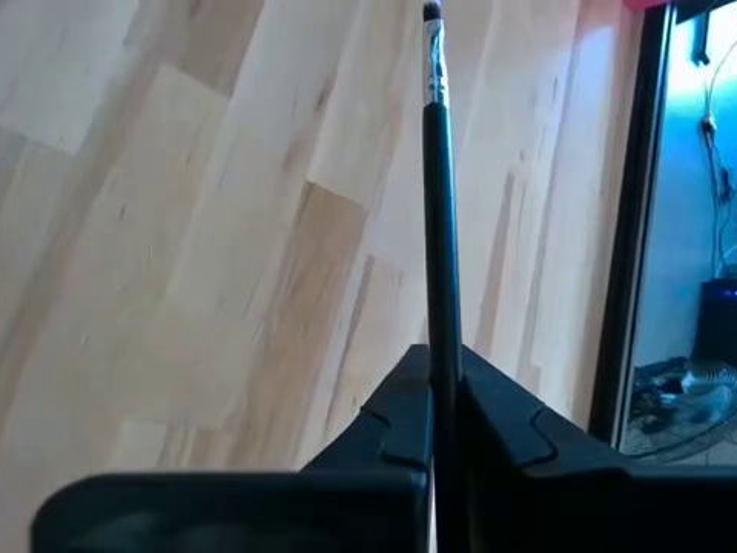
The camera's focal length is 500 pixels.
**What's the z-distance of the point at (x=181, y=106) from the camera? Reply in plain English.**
That's 0.208 m.

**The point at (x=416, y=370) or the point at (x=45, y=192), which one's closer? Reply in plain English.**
Should be the point at (x=416, y=370).

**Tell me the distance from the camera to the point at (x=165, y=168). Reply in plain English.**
Its depth is about 0.204 m.

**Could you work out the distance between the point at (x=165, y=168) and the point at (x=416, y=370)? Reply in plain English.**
My estimate is 0.158 m.

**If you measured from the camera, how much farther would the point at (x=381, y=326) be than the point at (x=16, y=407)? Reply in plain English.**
Around 0.088 m, I think.

